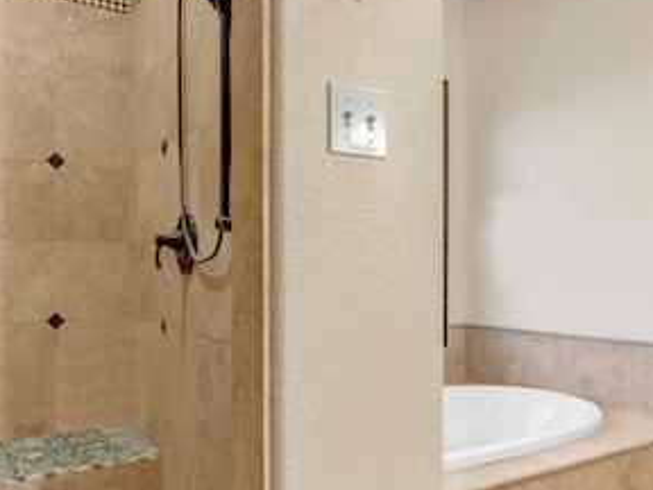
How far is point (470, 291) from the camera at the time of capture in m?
3.37

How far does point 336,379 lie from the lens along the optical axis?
0.99 m

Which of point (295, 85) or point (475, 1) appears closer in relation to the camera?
point (295, 85)

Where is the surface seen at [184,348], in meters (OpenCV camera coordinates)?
(-0.39, 0.28, 1.63)

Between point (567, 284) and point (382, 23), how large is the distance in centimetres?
222

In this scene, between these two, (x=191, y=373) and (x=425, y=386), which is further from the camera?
(x=191, y=373)

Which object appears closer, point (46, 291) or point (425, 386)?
point (425, 386)

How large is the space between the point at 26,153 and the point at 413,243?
4.87 feet

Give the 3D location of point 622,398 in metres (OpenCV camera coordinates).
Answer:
(1.28, 0.67, 2.68)

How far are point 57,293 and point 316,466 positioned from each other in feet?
4.55

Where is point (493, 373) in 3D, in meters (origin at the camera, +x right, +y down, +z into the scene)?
(0.87, 0.68, 3.23)

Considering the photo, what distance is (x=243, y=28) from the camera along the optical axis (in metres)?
1.01

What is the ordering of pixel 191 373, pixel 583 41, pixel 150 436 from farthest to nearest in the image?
pixel 583 41
pixel 150 436
pixel 191 373

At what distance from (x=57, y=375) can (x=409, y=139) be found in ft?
5.01

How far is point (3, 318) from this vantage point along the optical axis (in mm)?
1924

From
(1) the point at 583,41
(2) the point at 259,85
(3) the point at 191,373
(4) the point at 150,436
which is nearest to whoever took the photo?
(2) the point at 259,85

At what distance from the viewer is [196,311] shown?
1.55 m

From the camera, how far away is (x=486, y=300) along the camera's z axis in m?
3.29

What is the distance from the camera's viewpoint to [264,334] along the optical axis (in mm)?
940

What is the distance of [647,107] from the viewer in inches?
105

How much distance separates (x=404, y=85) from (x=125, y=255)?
1386 millimetres

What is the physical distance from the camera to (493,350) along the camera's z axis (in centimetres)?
324

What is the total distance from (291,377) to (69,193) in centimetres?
142
